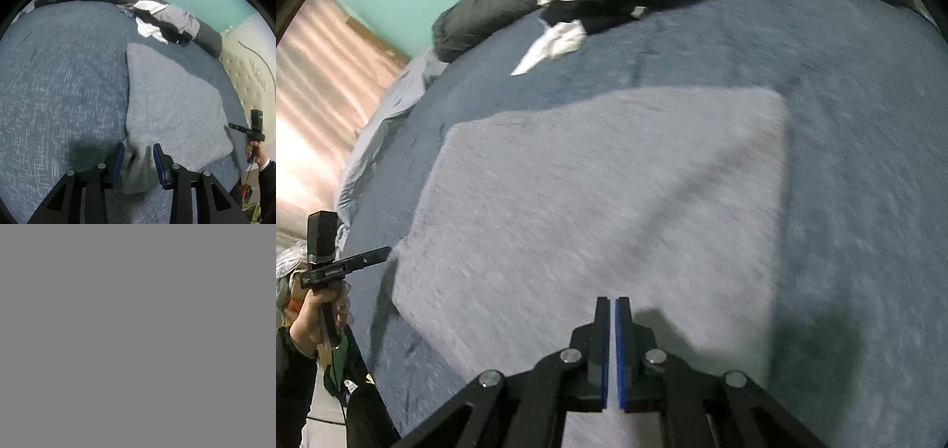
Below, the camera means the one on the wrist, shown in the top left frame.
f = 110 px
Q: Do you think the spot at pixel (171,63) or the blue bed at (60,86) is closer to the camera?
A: blue bed at (60,86)
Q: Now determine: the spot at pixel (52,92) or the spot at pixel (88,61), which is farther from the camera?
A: spot at pixel (88,61)
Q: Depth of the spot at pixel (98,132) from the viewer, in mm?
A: 148
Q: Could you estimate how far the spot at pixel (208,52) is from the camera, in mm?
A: 769
